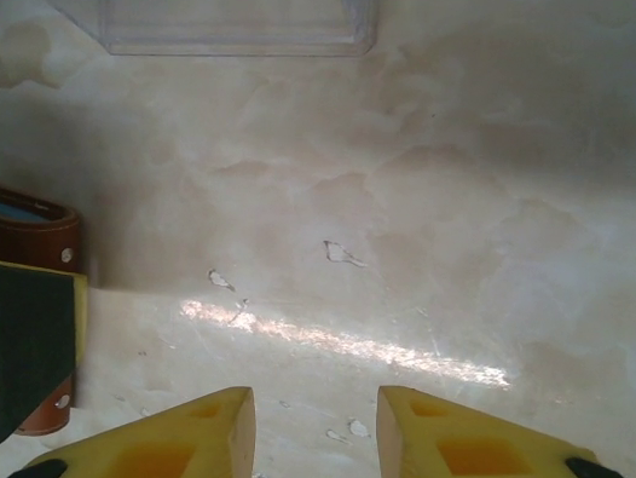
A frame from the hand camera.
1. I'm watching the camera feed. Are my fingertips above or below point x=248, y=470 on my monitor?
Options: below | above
above
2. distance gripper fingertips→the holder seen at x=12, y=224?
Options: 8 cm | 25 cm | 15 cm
15 cm
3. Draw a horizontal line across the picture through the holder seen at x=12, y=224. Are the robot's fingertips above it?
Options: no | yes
no
